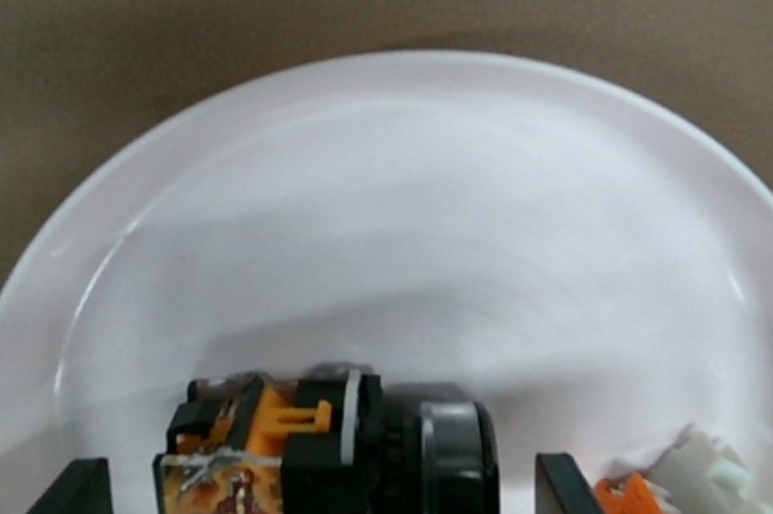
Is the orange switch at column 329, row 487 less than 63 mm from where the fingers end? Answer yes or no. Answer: yes
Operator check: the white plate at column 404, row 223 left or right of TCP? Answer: right
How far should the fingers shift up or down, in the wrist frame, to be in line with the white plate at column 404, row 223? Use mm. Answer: up 58
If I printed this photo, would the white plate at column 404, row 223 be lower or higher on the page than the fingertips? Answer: higher
